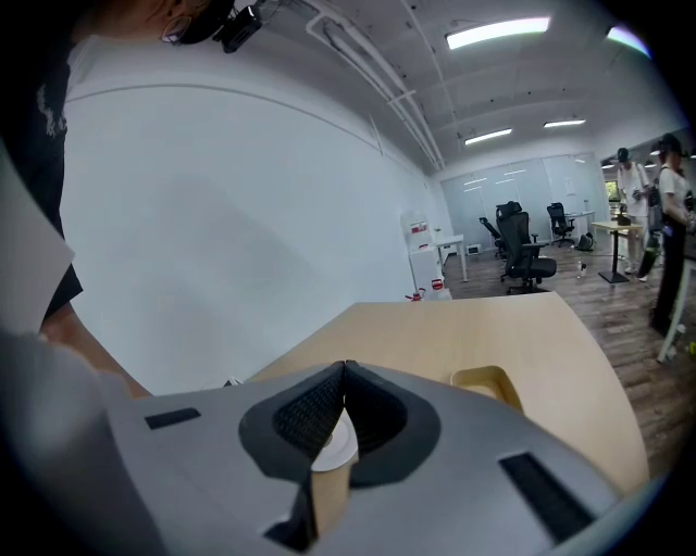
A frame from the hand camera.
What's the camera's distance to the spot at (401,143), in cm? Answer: 235.2 cm.
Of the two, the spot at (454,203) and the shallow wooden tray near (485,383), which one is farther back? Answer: The spot at (454,203).
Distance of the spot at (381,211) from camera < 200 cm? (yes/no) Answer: Yes.
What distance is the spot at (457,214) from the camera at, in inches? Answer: 142.6 in.
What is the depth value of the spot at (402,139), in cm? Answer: 247.8 cm.
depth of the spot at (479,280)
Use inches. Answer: 88.7 in.
